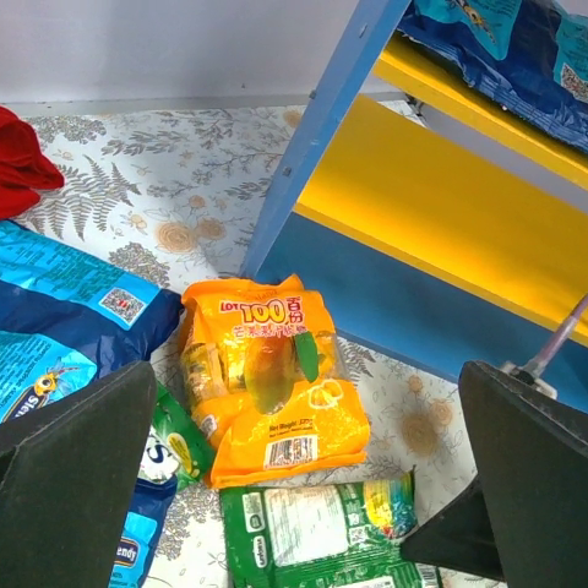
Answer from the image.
[request] Work out how far the gripper fingertips are from the orange bag at <275, 374>.
a: 53.4 centimetres
b: 27.9 centimetres
c: 14.6 centimetres
[reply] b
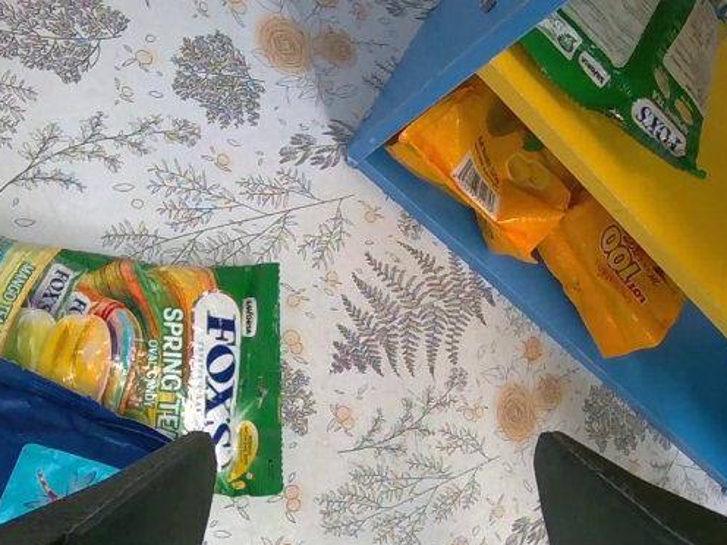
[request] Work out how far the gripper fingertips are from the green bag at <129, 345>.
a: 37.6 centimetres
b: 21.4 centimetres
[reply] b
